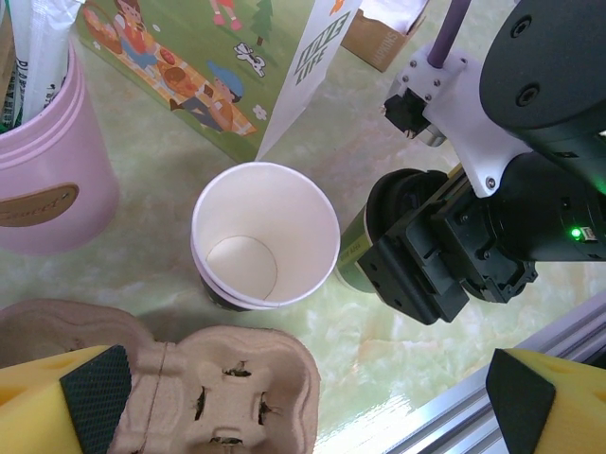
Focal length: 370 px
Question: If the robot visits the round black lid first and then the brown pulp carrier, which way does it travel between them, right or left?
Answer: left

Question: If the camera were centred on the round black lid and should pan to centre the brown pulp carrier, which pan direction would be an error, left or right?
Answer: right

